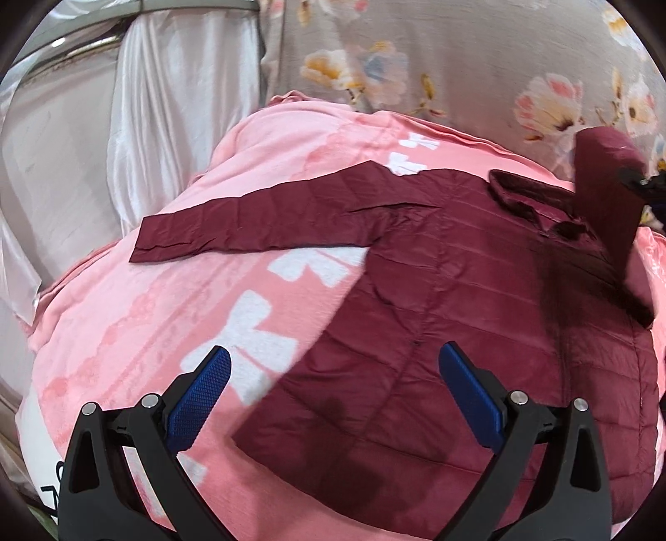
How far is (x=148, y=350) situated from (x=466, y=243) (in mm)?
401

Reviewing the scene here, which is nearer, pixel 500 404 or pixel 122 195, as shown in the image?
pixel 500 404

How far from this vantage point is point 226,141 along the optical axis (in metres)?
0.516

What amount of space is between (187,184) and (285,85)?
39.7 centimetres

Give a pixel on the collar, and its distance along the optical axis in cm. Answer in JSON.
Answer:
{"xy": [525, 195], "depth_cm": 37.5}

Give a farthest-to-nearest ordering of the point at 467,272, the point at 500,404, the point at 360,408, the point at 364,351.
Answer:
the point at 467,272 > the point at 364,351 > the point at 360,408 > the point at 500,404

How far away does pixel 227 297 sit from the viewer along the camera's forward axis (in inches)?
10.27

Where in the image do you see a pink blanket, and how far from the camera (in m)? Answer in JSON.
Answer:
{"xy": [157, 316], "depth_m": 0.245}

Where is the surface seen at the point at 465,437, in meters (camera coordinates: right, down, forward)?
(0.096, 0.120, 0.137)

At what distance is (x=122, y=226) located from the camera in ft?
1.181

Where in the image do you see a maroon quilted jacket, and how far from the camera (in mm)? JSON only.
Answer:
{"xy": [449, 299], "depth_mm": 238}

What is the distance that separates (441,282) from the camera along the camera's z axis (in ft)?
0.840

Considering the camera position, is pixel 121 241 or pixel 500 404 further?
pixel 121 241

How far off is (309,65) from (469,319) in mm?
700

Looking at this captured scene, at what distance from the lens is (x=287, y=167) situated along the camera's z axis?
461 mm

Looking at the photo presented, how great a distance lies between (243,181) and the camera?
0.437 meters

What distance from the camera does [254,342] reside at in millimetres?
223

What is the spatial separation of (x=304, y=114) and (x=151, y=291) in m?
0.500

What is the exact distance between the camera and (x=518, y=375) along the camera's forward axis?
6.55 inches

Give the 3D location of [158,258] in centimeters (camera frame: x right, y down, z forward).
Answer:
(-25.1, -1.8, 30.9)
